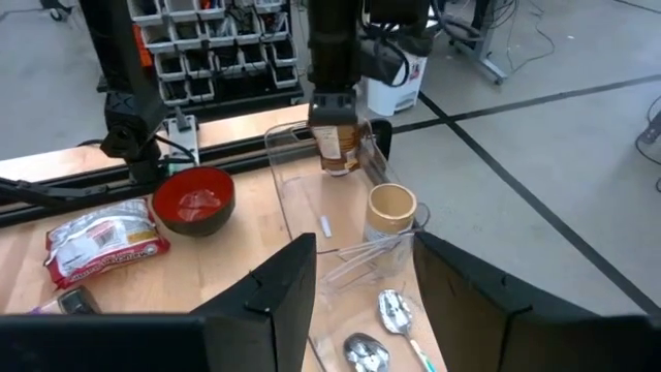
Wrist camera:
The tan-lidded cup at column 390, row 199 sits 11.9 inches from the gripper's fingertips.
